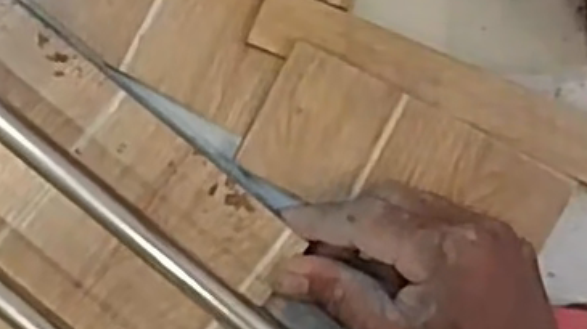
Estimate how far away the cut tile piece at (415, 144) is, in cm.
46.0
